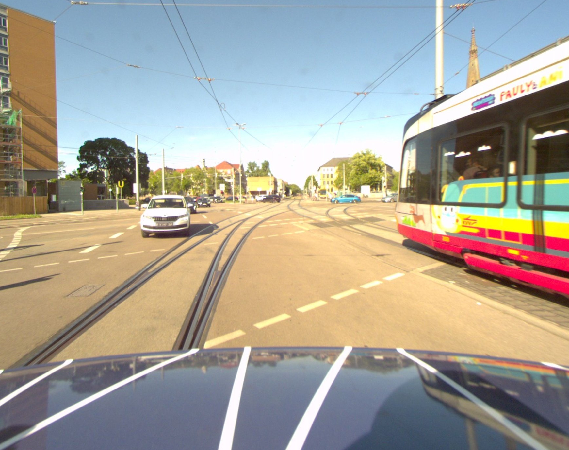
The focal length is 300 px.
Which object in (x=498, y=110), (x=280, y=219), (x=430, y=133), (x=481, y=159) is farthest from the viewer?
(x=280, y=219)

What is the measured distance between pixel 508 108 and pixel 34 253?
12.2 meters

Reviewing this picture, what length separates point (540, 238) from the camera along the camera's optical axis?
4.27 metres

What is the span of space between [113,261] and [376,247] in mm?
7563

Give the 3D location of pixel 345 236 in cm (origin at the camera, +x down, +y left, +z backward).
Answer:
(39, -217, -1172)

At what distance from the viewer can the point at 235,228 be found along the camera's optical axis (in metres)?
15.2

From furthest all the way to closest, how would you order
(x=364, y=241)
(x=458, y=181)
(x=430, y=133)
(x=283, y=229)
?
1. (x=283, y=229)
2. (x=364, y=241)
3. (x=430, y=133)
4. (x=458, y=181)

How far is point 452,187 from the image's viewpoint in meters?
5.69

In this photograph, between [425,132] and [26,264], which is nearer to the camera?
[425,132]

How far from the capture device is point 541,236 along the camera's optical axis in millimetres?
4240

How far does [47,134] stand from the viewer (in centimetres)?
5265

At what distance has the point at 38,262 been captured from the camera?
7.52 meters

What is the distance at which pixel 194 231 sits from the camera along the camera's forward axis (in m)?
13.8

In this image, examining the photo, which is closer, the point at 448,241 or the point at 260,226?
the point at 448,241

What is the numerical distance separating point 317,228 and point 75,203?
38988 millimetres

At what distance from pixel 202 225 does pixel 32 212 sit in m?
26.7

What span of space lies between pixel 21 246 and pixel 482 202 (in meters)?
13.7

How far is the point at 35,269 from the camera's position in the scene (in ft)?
22.5

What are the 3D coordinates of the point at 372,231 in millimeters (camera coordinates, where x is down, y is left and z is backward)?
(218, -3583, -13360)

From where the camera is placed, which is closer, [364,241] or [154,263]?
[154,263]

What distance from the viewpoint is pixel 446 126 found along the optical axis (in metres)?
5.84

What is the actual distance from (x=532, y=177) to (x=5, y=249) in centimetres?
1413

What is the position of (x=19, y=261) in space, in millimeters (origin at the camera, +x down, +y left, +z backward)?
(1050, 7548, -7630)
